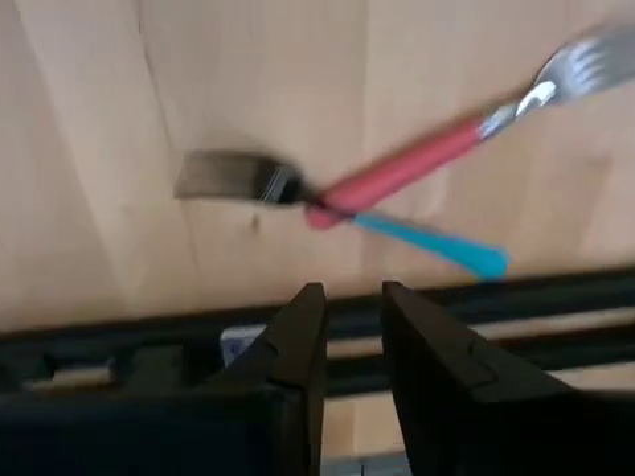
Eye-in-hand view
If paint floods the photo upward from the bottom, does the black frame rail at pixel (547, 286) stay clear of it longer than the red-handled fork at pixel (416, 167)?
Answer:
no
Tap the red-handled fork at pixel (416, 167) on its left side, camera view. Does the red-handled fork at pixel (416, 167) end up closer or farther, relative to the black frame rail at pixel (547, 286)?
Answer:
closer
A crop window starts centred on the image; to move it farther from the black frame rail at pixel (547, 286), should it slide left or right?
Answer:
left
